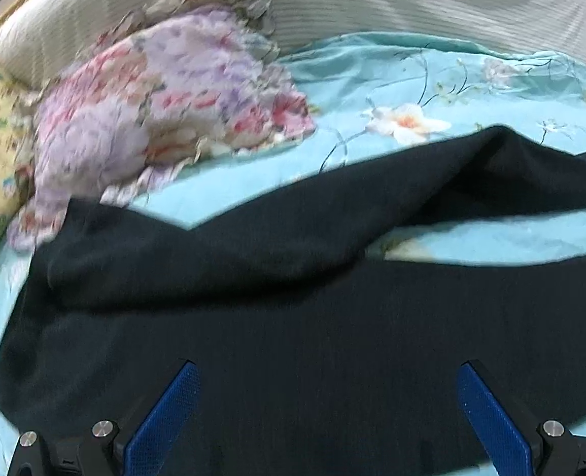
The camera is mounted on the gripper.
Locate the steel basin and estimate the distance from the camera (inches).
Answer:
I don't see the steel basin anywhere in the frame.
